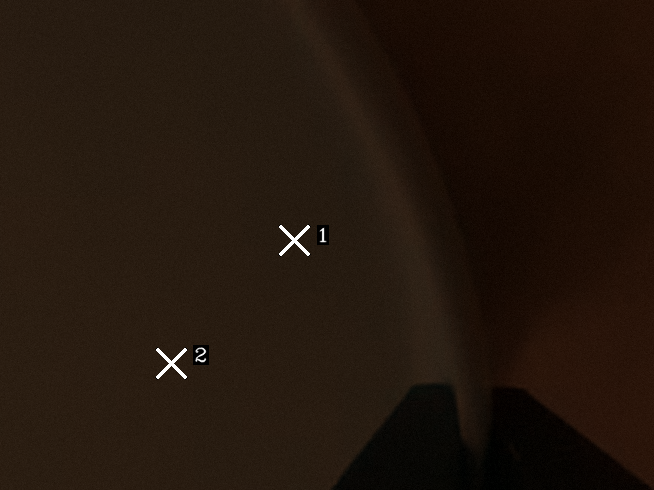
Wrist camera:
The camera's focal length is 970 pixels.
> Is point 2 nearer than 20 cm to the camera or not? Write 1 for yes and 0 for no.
1
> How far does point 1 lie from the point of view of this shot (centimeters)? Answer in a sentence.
I'd say 11.2 cm.
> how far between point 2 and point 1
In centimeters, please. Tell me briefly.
~2.9 cm
